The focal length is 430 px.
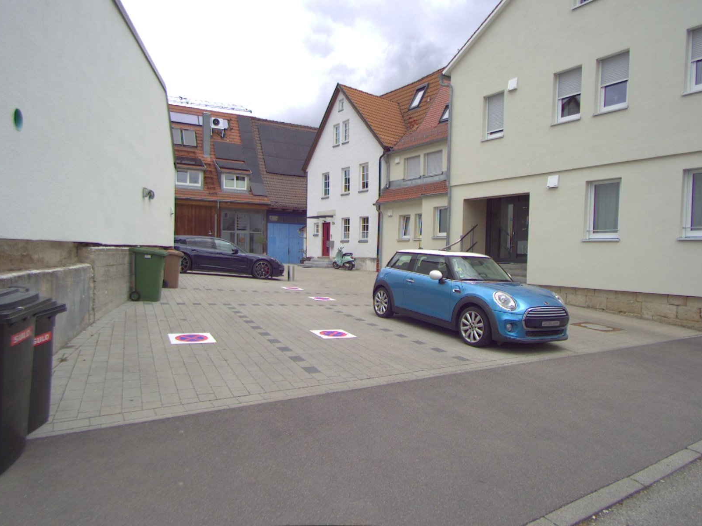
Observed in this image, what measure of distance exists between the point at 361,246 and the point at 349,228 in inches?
56.5

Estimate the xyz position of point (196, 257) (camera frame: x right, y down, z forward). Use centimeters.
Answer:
(-559, -17, 1537)

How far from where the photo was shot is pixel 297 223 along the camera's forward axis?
1344 inches

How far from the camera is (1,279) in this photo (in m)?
3.75

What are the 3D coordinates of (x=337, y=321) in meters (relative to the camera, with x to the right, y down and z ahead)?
(-0.25, 1.02, 7.87)

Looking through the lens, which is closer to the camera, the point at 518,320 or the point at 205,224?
the point at 518,320

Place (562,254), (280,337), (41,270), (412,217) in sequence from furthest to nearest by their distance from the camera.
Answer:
(412,217)
(562,254)
(280,337)
(41,270)

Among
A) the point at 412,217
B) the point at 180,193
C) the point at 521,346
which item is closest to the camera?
the point at 521,346

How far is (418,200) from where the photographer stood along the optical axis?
19.4 meters

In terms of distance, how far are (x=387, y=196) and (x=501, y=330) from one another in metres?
14.7

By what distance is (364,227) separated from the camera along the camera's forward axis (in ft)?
75.2

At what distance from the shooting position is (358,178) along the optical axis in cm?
2320

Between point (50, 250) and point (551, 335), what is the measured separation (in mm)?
7201

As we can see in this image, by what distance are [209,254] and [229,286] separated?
457cm

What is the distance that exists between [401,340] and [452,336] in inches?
41.6

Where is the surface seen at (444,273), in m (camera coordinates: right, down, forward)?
(1.61, 0.18, 7.60)

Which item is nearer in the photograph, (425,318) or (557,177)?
(425,318)

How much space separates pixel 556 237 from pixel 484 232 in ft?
11.1

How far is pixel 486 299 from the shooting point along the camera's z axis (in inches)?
260

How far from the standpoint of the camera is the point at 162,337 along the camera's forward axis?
223 inches

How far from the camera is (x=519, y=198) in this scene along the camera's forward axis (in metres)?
14.2

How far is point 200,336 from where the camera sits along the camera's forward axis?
5.90 metres

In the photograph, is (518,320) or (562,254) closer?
(518,320)
